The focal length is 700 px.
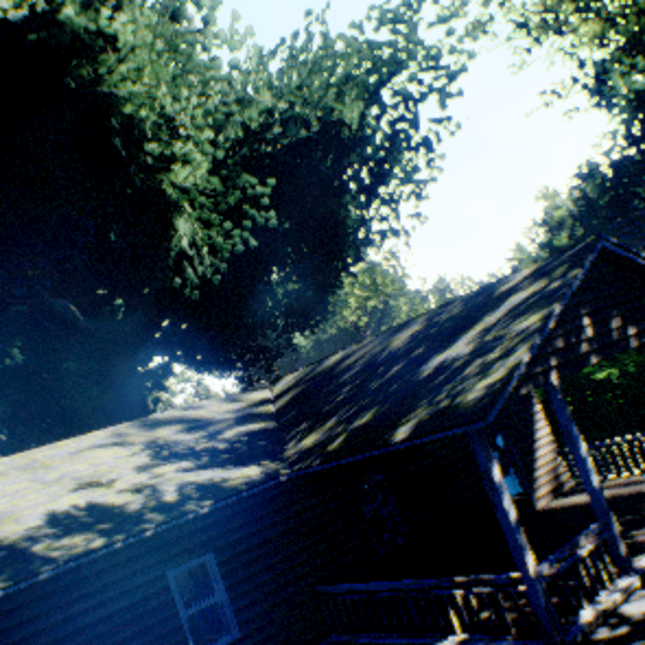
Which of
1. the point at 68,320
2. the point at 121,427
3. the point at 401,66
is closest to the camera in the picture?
the point at 121,427

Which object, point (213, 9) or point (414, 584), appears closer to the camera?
point (414, 584)

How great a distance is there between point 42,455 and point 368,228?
564 inches

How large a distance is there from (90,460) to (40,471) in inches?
42.2

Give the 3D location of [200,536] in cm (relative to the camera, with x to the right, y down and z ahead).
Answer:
(-228, 396, 1252)

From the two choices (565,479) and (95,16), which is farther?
(565,479)

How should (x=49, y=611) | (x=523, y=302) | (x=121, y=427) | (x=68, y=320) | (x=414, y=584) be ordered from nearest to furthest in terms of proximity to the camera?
(x=49, y=611)
(x=414, y=584)
(x=523, y=302)
(x=121, y=427)
(x=68, y=320)

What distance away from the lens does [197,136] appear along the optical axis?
62.4 ft

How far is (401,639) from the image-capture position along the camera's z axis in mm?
12313

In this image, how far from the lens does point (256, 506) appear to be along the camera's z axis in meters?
13.6

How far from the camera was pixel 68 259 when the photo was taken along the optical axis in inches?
1126

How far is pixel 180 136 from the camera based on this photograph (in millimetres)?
18856

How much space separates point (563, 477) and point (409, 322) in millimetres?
7420

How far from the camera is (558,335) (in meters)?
13.1

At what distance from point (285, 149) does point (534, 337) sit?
15013 millimetres

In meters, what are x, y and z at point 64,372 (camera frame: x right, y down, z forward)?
(-10.51, 2.06, 27.28)

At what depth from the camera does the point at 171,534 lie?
12162mm

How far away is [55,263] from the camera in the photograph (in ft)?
90.5

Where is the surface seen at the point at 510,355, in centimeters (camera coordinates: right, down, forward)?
(286, 54, 1125)

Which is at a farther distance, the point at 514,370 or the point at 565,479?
the point at 565,479

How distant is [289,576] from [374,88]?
15500 millimetres

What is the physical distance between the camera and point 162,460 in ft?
46.4

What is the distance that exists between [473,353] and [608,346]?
3362 millimetres
